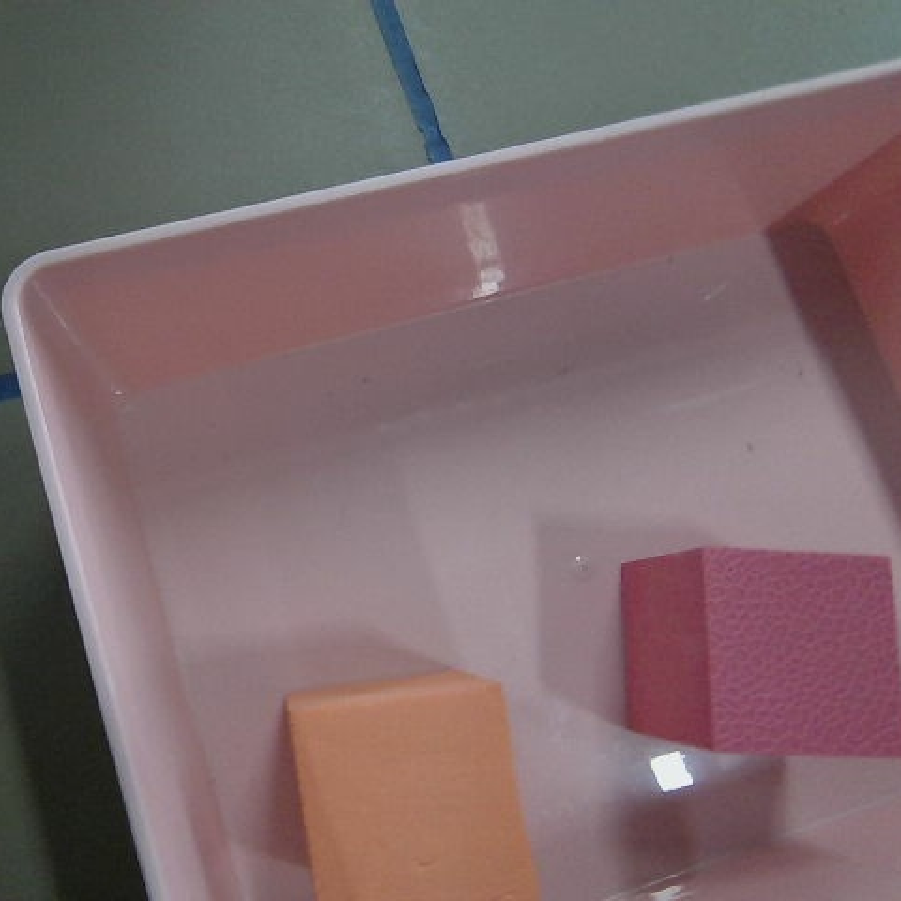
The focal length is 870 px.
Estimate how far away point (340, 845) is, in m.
0.247
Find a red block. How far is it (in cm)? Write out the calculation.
Position in the image: (761, 652)
Edges: (764, 550), (764, 751)
Size in the image = 751 - 550 = 201 px
True size ≈ 6.0 cm
Distance from the camera = focal length × true size / size in the image = 870 × 6.0 / 201 = 26.0 cm
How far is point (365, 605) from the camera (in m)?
0.321
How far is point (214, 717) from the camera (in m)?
0.309
